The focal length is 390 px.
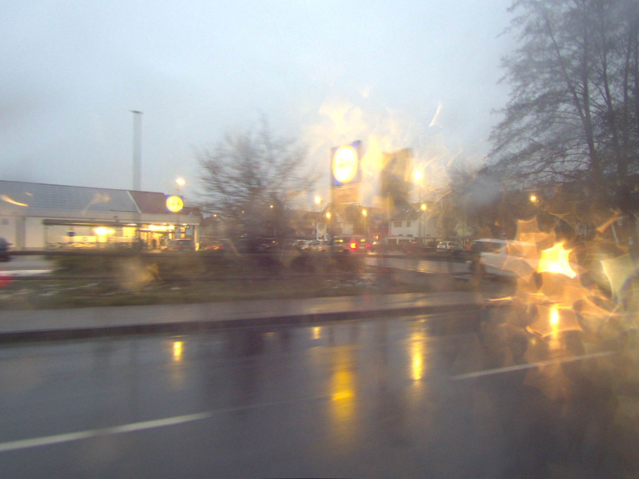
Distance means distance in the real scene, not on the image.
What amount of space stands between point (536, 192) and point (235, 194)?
50.1 ft

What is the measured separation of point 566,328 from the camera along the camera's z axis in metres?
13.8

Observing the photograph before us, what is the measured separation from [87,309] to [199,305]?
87.5 inches

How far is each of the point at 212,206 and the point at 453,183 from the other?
15689mm

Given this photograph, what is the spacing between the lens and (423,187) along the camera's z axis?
93.0ft

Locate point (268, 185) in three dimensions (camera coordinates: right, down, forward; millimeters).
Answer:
(-2086, -2102, 15900)

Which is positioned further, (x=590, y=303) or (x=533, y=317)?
(x=590, y=303)

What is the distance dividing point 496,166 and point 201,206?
18.4 metres

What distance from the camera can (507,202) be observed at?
26411 mm

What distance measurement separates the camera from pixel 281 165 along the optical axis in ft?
52.1

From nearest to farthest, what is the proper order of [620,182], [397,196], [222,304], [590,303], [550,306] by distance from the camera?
[222,304] → [397,196] → [550,306] → [590,303] → [620,182]

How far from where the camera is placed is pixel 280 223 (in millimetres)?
17981

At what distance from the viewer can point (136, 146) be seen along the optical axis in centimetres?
1549

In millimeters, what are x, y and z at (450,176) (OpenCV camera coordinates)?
(9575, -4449, 29149)

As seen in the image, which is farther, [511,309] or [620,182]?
[620,182]

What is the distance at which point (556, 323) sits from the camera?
13.9m

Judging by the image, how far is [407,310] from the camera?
30.1 ft

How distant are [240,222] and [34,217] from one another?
101ft

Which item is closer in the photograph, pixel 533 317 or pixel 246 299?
pixel 246 299

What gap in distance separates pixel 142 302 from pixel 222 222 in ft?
30.3

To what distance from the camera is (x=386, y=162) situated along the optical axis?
11929mm

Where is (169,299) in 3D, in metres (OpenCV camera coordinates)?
(-3.41, 1.31, 8.80)

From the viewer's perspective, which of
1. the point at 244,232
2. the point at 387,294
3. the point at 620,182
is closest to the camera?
the point at 387,294
